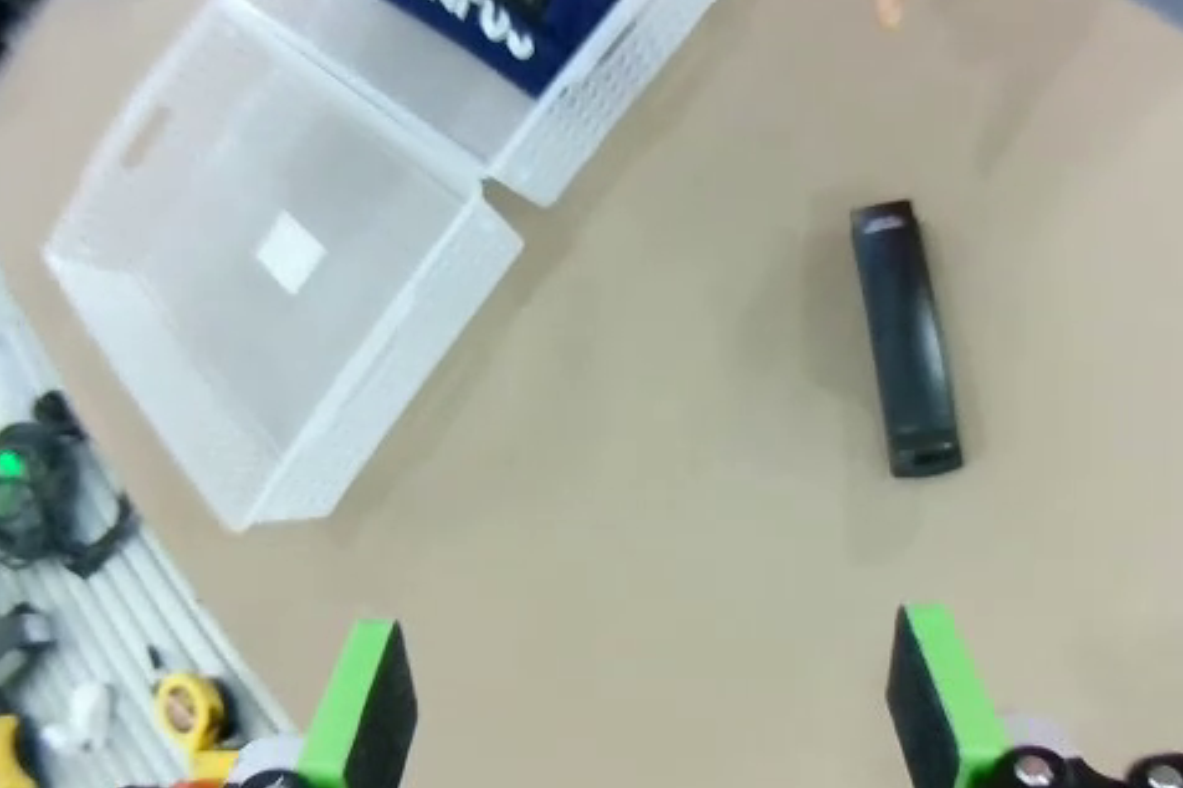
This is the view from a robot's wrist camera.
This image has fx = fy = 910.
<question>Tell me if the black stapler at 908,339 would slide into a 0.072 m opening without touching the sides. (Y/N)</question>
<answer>Y.</answer>
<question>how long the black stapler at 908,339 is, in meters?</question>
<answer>0.122 m.</answer>
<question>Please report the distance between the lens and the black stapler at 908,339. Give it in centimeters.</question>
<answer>36.3 cm.</answer>
